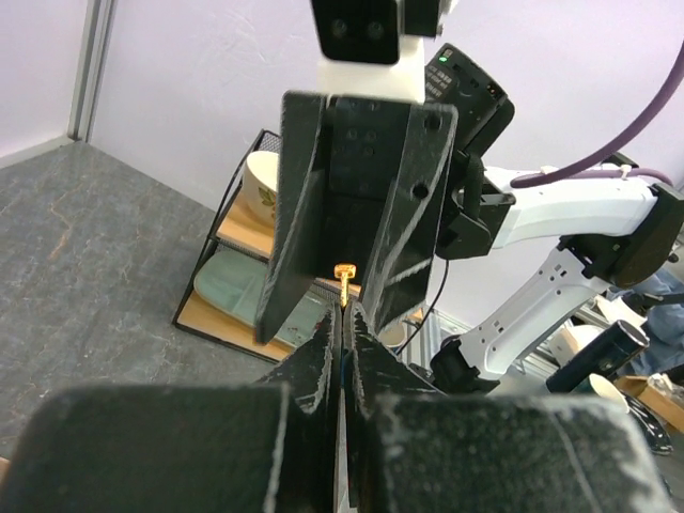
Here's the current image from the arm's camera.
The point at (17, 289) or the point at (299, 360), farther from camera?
the point at (17, 289)

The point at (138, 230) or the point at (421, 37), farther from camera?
the point at (138, 230)

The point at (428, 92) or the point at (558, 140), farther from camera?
the point at (558, 140)

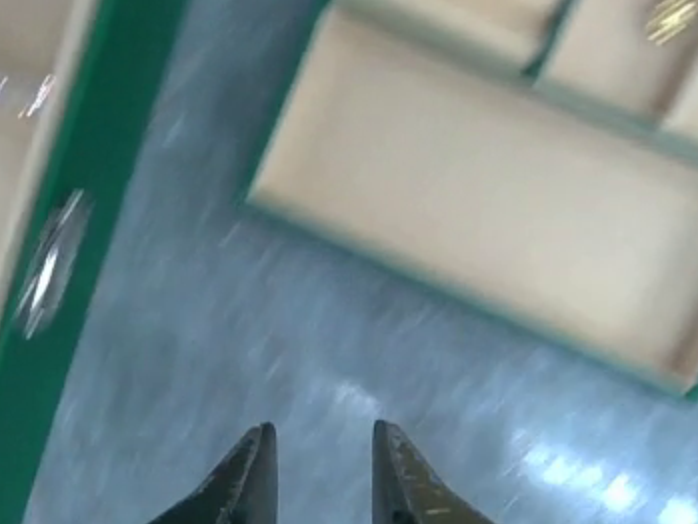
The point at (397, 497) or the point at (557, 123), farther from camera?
the point at (557, 123)

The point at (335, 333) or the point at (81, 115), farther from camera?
the point at (335, 333)

